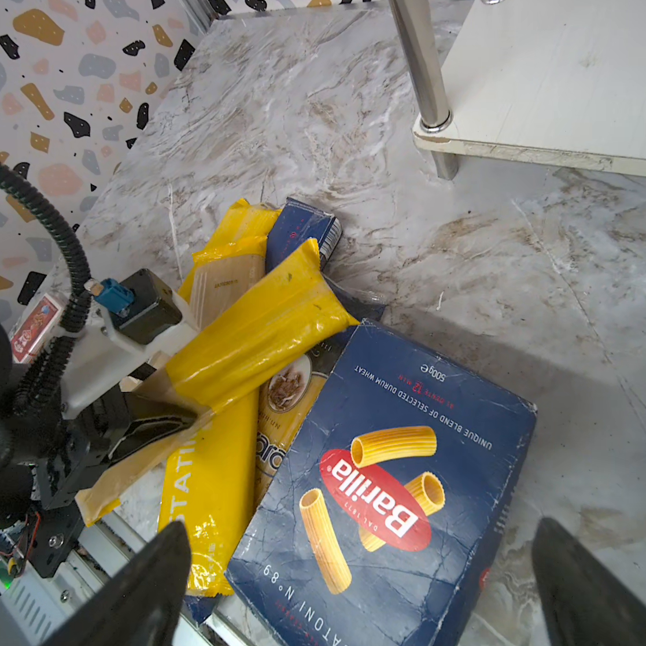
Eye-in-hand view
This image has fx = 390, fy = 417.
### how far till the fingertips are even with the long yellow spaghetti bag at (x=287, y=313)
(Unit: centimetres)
23.5 centimetres

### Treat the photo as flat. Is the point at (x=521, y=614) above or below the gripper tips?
below

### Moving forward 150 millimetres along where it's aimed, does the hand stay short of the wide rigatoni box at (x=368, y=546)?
no

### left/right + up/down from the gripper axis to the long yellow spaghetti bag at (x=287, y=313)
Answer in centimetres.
6.6 centimetres to the left and 5.5 centimetres down

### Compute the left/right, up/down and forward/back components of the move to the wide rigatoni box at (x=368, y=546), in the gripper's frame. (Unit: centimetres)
0.3 centimetres to the right, 14.4 centimetres down and 9.9 centimetres forward

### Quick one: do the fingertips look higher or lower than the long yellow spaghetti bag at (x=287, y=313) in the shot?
lower

